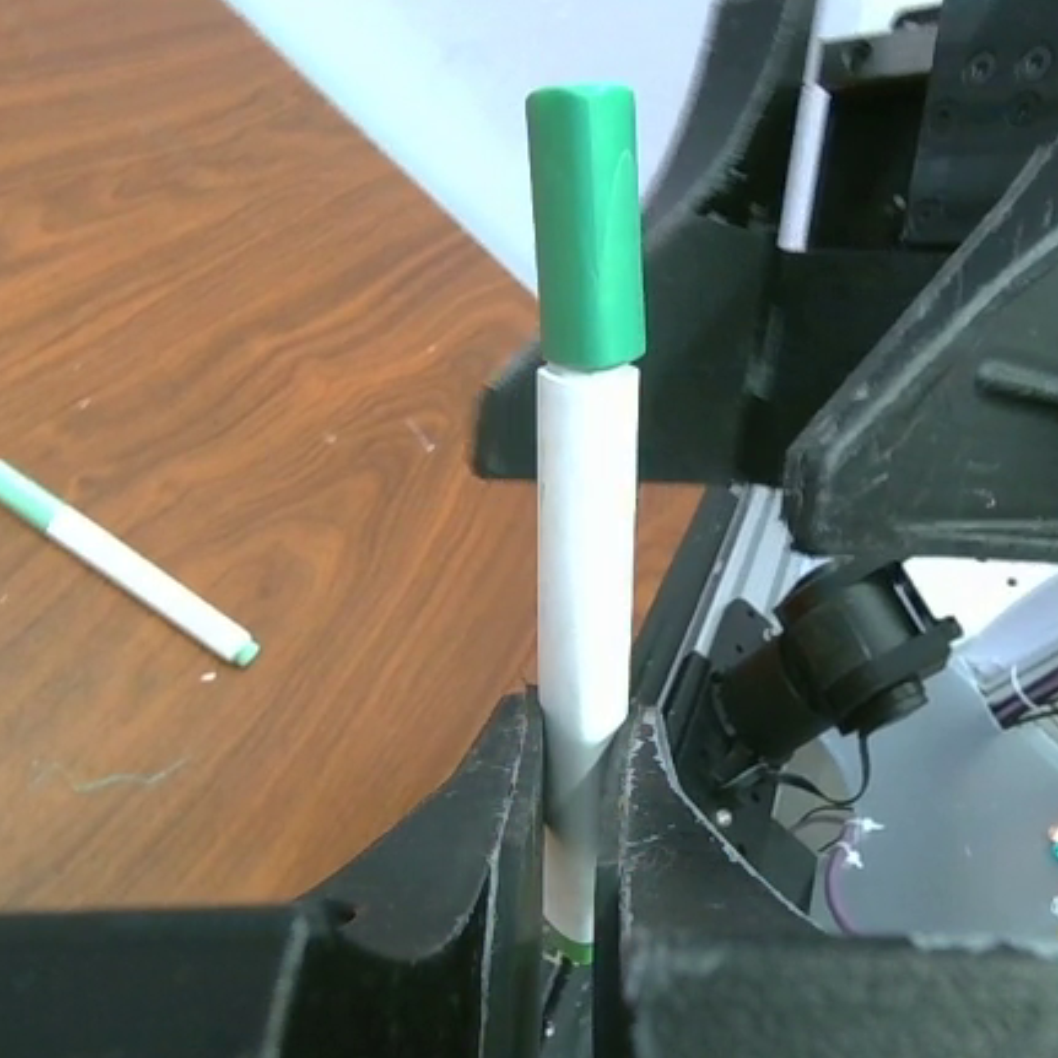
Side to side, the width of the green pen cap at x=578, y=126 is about 1.2 centimetres.
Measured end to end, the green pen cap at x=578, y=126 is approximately 3.0 centimetres.
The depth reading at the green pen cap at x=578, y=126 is 10.3 centimetres.
